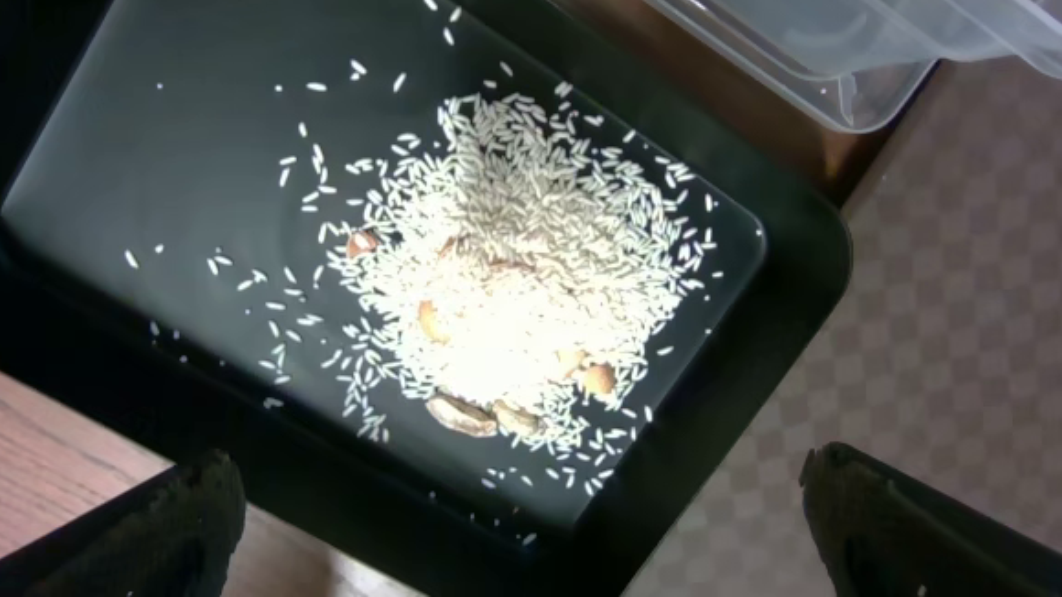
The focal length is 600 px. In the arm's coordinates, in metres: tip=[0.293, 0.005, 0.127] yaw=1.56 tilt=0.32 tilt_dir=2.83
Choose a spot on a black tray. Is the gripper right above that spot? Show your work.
Black tray: at (191, 30)
Where the gripper would land: (483, 307)
Offset right in the picture ≈ -0.100 m
Offset up in the picture ≈ 0.098 m
Picture right, in the arm's axes = (cos(yaw), sin(yaw)) = (cos(1.56), sin(1.56)) = (0.011, 1.000)
Picture up, in the arm's axes = (-sin(yaw), cos(yaw)) = (-1.000, 0.011)
Move = offset right × picture right + offset up × picture up = -0.100 × (0.011, 1.000) + 0.098 × (-1.000, 0.011) = (-0.099, -0.099) m
Goal = tip + move = (0.293, 0.005) + (-0.099, -0.099) = (0.194, -0.094) m
Distance to move = √((-0.099)² + (-0.099)²) = 0.140 m
Lined up (within 0.02 m)? 0.140 ≥ 0.02, so no
